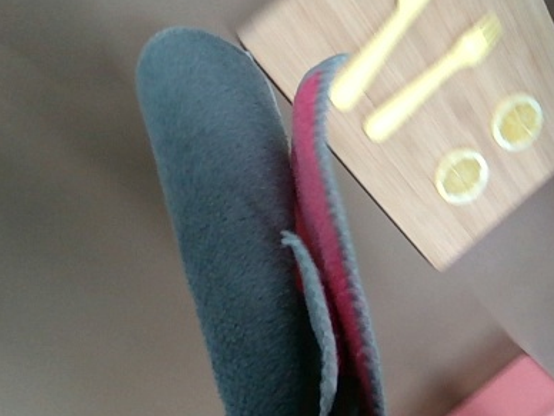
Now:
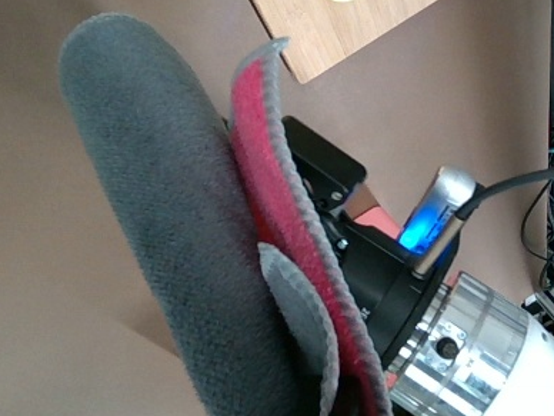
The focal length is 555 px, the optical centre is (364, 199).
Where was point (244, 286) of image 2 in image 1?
moved
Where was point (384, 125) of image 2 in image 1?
[518, 284]
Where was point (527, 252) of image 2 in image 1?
out of view
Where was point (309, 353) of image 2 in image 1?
moved
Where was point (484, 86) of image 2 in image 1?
out of view
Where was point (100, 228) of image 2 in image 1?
hidden
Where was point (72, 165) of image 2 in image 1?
hidden
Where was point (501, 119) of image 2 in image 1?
out of view
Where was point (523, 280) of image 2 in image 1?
out of view
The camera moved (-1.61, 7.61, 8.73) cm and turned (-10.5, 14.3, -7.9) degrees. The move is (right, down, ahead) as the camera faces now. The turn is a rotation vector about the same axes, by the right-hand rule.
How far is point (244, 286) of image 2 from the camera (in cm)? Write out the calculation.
In image 1: it moved, so can't triangulate
Estimated depth ≈ 16.1 cm
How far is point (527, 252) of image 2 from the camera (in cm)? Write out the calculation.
In image 1: out of view, so can't triangulate
Estimated depth ≈ 107.3 cm
